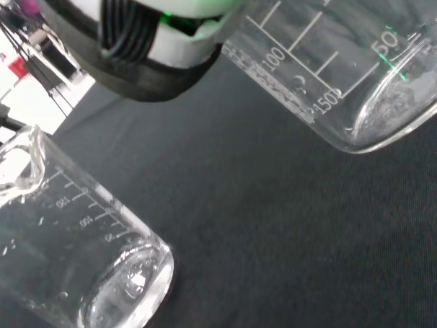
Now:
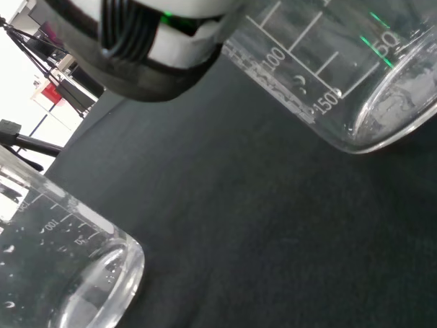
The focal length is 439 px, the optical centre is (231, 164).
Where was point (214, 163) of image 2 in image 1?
[237, 178]
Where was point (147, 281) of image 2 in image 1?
[178, 282]
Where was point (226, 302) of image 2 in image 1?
[264, 307]
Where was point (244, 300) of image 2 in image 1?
[283, 307]
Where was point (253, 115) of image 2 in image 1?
[275, 138]
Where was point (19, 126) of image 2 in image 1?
[8, 109]
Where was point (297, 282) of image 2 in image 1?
[334, 297]
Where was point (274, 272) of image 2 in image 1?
[311, 286]
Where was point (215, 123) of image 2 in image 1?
[234, 139]
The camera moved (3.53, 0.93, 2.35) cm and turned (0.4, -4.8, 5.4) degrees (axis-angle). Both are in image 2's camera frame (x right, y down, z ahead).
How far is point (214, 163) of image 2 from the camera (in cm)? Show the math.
In image 1: (237, 178)
Lens distortion: small
Corrected for the turn = (237, 178) rotated by (-0.4, 4.8, -5.4) degrees = (275, 179)
Disparity in x = 275 − 214 = 61 px
Pixels from centre = 275 − 231 = 44 px
Depth = (focal length × move right − pixels from centre × move ahead) ÷ disparity = (439 × 3.53 − 44 × 2.35) ÷ 61 = (1549.67 − 103.4) ÷ 61 = 1446.27 ÷ 61 = 23.7 cm
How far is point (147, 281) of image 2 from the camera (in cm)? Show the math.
In image 1: (178, 282)
Lens distortion: small
Corrected for the turn = (178, 282) rotated by (-0.4, 4.8, -5.4) degrees = (226, 287)
Disparity in x = 226 − 147 = 79 px
Pixels from centre = 226 − 231 = -5 px
Depth = (focal length × move right − pixels from centre × move ahead) ÷ disparity = (439 × 3.53 − (-5) × 2.35) ÷ 79 = (1549.67 − (-11.75)) ÷ 79 = 1561.42 ÷ 79 = 19.8 cm
